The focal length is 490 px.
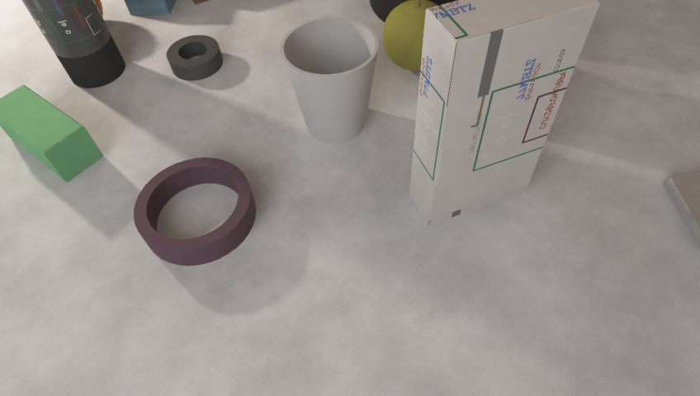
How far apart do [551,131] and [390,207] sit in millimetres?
180

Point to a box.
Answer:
[489, 96]

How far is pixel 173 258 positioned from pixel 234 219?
0.057 meters

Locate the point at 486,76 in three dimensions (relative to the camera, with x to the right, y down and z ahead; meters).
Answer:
(0.083, -0.074, 0.294)

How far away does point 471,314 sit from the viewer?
35.8cm

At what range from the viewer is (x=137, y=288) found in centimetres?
38.4

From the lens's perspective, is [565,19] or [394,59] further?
[394,59]

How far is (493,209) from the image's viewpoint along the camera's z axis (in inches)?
16.33

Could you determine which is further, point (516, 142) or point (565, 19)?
point (516, 142)

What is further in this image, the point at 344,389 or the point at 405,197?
the point at 405,197

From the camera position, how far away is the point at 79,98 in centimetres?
52.7

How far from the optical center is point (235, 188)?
43.1cm

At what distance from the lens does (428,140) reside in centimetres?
34.9

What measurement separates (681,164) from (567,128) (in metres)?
0.101

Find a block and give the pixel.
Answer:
(47, 133)

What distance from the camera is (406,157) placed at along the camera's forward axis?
1.492ft

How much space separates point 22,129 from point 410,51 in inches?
14.59

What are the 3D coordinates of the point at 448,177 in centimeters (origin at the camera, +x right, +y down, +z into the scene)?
(7.4, -1.5, 36.3)

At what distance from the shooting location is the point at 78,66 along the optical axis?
51.4 cm
